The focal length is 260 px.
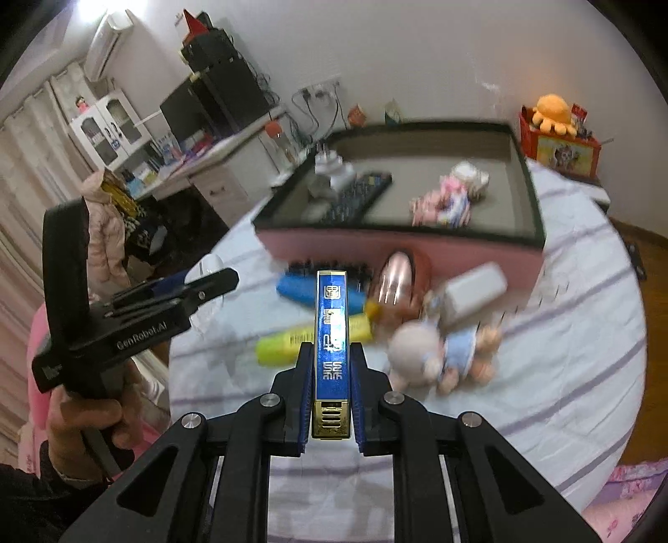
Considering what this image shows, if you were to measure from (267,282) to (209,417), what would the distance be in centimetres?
15.8

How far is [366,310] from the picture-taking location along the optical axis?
0.635 feet

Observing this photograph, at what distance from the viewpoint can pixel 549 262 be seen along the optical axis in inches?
6.55

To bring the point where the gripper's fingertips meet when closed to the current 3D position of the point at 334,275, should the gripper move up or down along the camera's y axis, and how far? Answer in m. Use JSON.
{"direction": "up", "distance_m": 0.042}

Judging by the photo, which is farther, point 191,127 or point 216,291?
point 191,127

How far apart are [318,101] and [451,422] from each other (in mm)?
1351

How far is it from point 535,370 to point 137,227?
6.245 feet

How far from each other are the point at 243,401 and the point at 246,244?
22.1 cm

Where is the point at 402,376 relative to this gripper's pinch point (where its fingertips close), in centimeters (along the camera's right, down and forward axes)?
(4.6, 2.1, 2.4)

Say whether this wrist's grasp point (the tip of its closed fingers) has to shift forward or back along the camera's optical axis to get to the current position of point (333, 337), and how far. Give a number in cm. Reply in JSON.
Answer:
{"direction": "back", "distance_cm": 1.9}

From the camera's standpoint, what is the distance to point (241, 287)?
0.29 metres

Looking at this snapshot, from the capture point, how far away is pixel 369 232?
204 mm

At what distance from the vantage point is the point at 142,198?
4.603 ft

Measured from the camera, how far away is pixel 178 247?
1.52m

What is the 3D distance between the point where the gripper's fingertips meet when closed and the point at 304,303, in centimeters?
11.9

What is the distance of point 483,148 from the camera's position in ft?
0.89

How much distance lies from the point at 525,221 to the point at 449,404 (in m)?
0.18

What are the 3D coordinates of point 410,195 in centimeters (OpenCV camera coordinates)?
(9.6, -10.8, 28.2)

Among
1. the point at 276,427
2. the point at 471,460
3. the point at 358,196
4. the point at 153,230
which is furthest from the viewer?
the point at 153,230

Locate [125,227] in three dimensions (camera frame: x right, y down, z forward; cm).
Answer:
(-132.5, -38.2, 126.4)

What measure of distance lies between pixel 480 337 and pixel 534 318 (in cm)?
6.3

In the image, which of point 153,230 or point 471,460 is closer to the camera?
point 471,460

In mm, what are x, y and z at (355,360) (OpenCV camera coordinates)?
(10, 30, 101)

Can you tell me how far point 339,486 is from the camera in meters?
0.14

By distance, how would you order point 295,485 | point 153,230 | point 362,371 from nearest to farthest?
point 362,371
point 295,485
point 153,230

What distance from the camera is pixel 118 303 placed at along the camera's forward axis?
15.9cm
